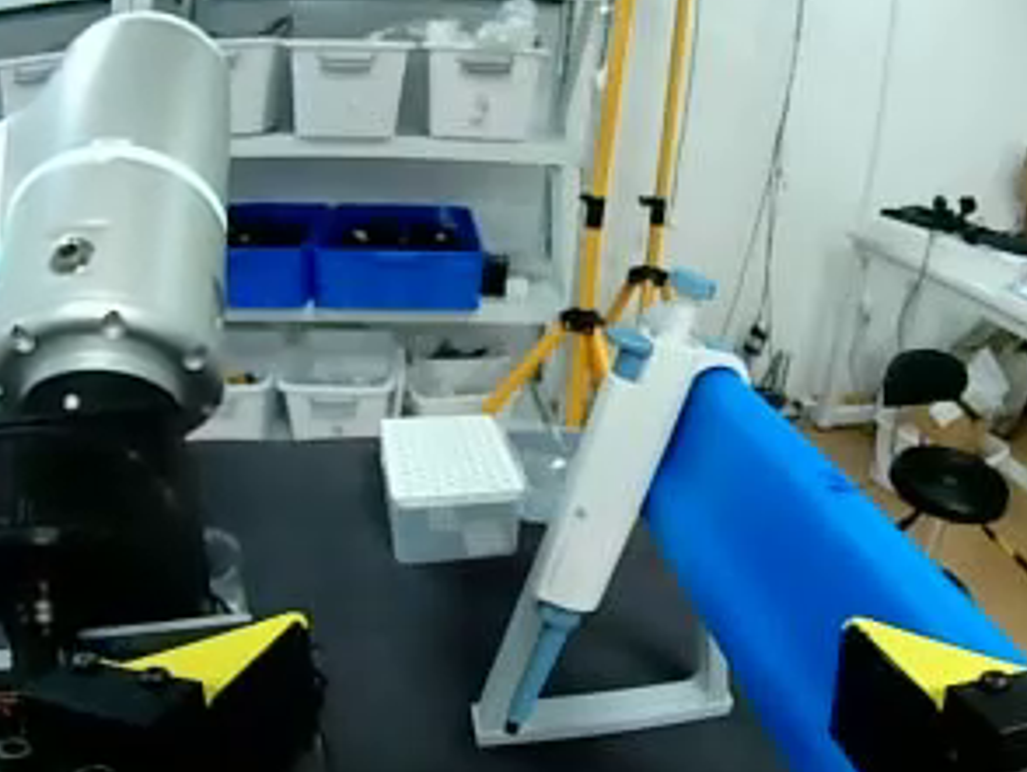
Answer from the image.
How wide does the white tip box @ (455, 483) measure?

10.8 cm

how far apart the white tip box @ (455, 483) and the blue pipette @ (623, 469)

30.5 cm

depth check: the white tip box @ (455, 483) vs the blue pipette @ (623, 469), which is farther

the white tip box

